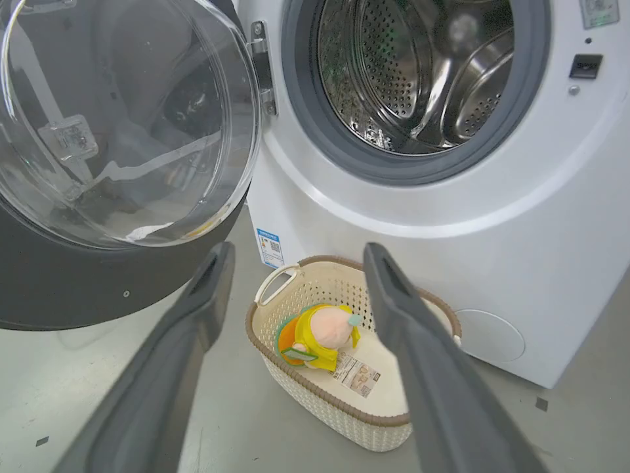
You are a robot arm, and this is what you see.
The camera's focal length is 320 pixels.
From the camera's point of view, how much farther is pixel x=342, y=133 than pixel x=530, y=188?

That's about 143mm.

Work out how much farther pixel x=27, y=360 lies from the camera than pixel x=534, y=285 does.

About 232mm.

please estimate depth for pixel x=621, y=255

Close to 361mm.

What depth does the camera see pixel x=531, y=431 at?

500mm, roughly.

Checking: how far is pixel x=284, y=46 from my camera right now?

About 478mm.

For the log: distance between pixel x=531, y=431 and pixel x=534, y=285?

Around 242mm, point to point.

